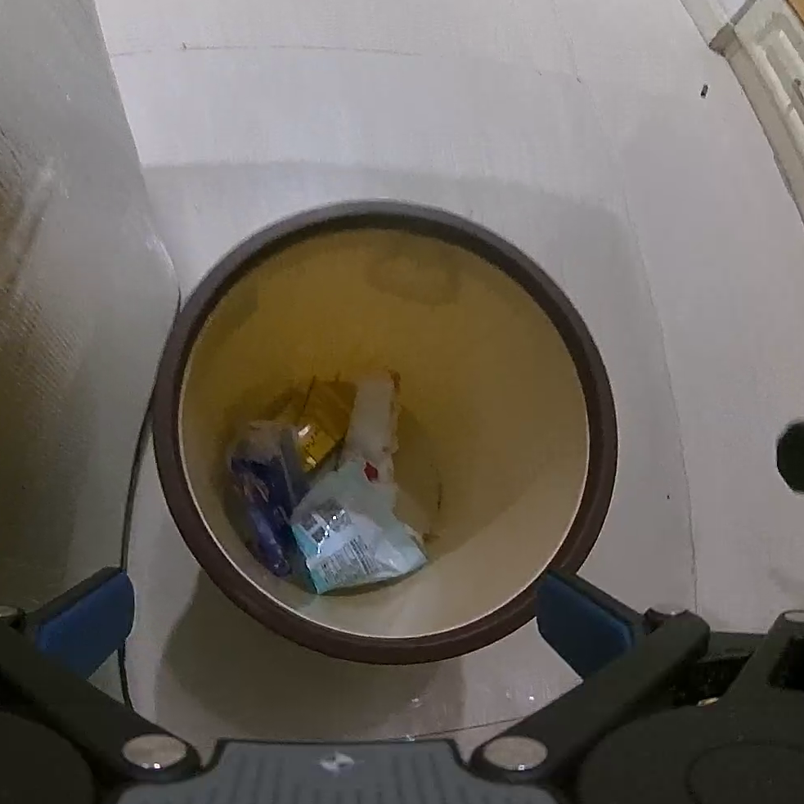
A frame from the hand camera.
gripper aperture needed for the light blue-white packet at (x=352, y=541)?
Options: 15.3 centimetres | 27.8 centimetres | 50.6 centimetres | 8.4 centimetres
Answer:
8.4 centimetres
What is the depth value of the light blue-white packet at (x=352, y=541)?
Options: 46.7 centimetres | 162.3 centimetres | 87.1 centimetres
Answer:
46.7 centimetres
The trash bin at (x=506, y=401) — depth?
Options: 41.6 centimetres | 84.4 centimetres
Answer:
41.6 centimetres
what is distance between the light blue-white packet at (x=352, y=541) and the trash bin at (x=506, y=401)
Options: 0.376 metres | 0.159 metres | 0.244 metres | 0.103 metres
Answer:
0.159 metres
